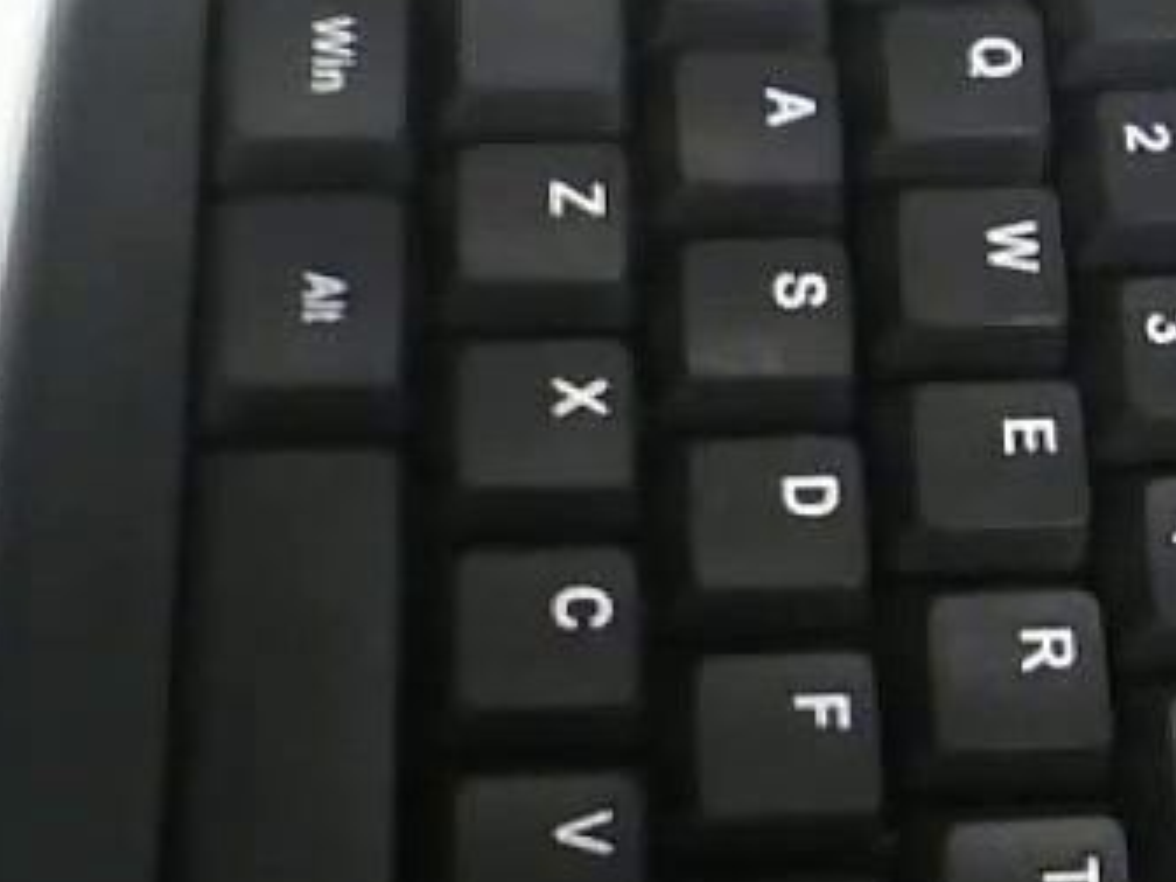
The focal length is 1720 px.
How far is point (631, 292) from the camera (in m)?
0.148
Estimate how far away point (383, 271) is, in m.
0.146
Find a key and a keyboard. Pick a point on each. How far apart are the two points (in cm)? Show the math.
Key: pixel (313, 75), depth ≈ 15.2 cm
Keyboard: pixel (712, 467), depth ≈ 14.3 cm
Offset in the image plane ≈ 5.0 cm
Depth offset = 15.2 − 14.3 = 0.9 cm
Distance = √(offset in the image plane² + depth offset²) = √(5.0² + 0.9²) = 5.1 cm
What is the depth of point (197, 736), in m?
0.136
